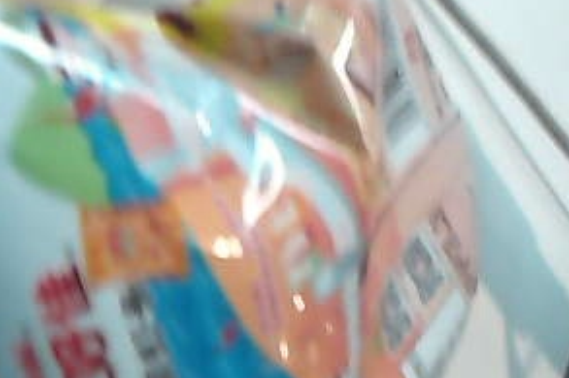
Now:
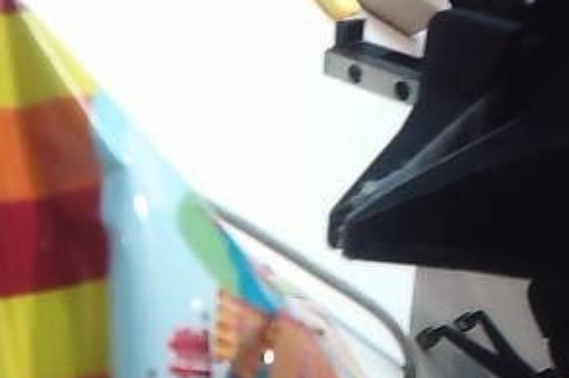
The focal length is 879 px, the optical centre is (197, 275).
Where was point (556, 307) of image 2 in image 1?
out of view
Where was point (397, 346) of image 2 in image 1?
out of view
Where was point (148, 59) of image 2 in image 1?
out of view
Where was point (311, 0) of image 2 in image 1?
out of view
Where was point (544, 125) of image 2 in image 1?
out of view
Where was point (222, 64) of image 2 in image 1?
out of view
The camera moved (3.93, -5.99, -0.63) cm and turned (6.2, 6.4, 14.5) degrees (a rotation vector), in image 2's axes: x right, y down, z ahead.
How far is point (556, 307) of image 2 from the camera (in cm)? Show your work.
Same point in image 1: out of view, so can't triangulate
Depth by eye ≈ 222.3 cm
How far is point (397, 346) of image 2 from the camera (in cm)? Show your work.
Same point in image 1: out of view, so can't triangulate
Depth by eye ≈ 50.4 cm
